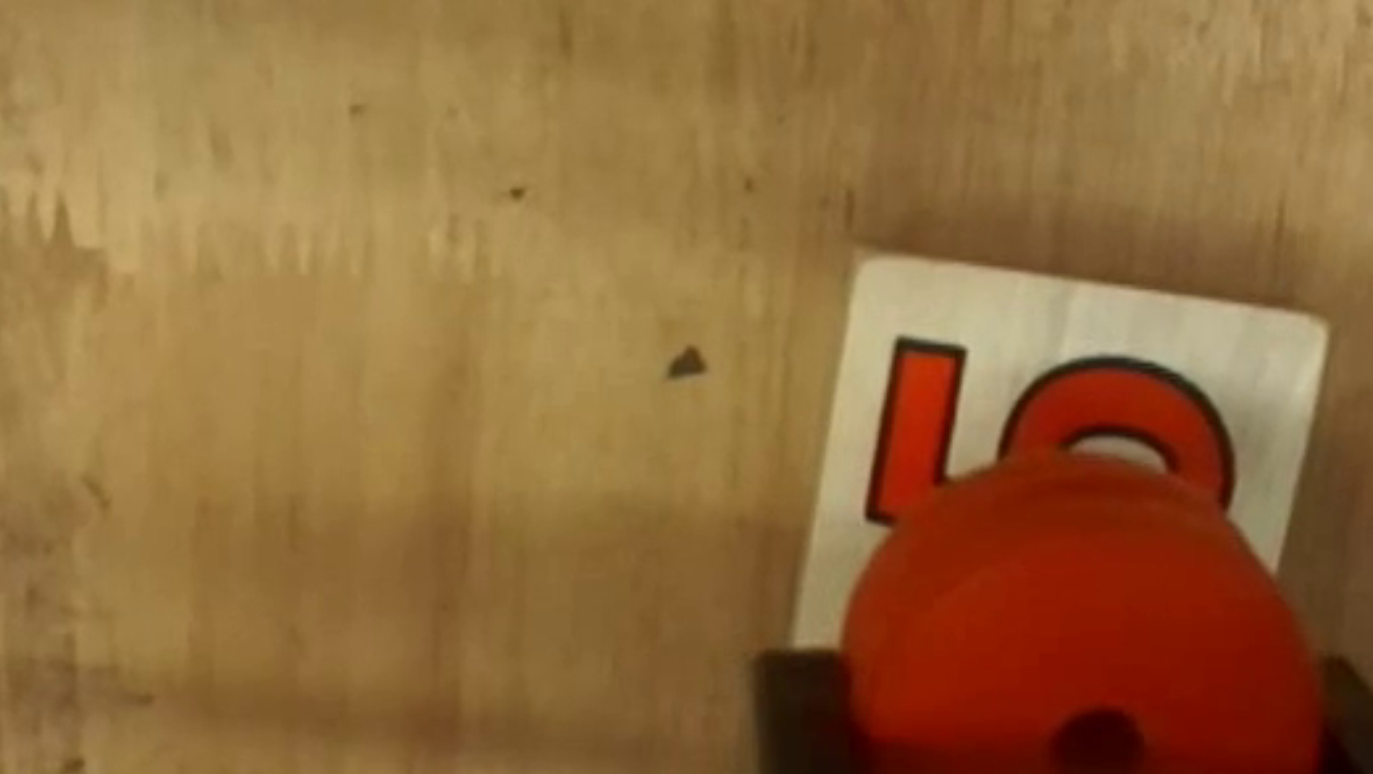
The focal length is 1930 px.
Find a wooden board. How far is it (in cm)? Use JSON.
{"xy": [1000, 364], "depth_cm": 22.6}
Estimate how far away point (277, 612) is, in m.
0.235
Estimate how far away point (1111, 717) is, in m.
0.152
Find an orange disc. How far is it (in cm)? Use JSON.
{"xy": [1071, 633], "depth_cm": 14.7}
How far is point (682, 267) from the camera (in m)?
0.224
